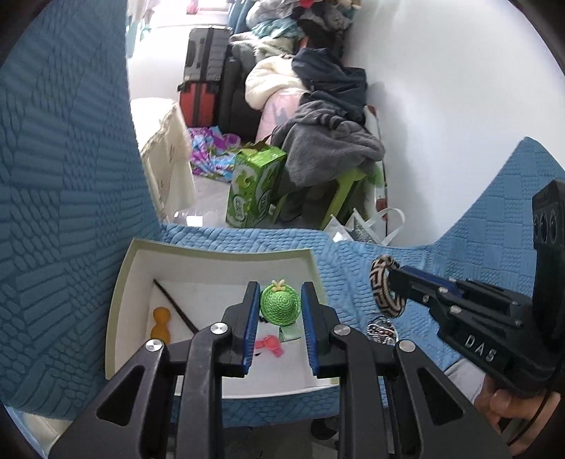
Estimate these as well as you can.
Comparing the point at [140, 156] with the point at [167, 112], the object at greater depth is the point at [167, 112].
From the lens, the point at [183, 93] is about 110.9cm away.
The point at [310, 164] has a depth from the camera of 69.9cm.
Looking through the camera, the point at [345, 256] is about 43.7cm away.
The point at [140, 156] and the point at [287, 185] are 63.8cm apart.
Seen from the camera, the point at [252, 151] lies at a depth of 75.0cm.
